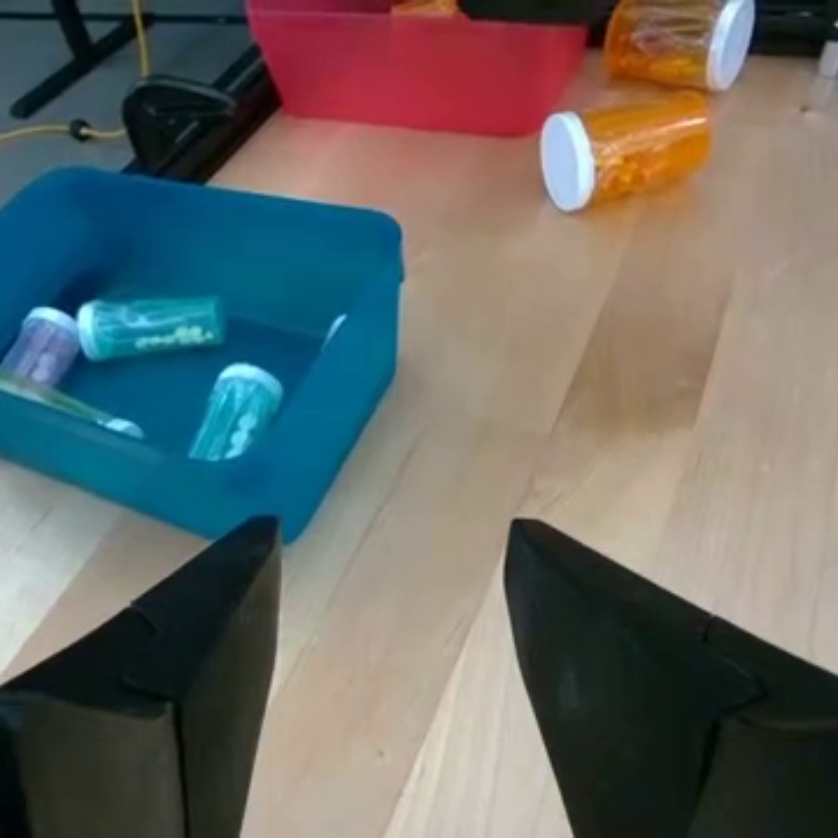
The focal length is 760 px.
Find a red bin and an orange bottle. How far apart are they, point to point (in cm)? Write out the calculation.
Red bin: pixel (438, 73), depth ≈ 40.9 cm
Orange bottle: pixel (625, 150), depth ≈ 35.0 cm
Difference across the image ≈ 10.1 cm
Depth difference = 40.9 − 35.0 = 5.9 cm
Distance = √(difference across the image² + depth difference²) = √(10.1² + 5.9²) = 11.7 cm
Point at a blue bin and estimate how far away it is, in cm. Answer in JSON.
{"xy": [101, 233], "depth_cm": 36.4}
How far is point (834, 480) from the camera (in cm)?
25.6
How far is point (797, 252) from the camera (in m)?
0.330
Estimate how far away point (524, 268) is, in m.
0.355
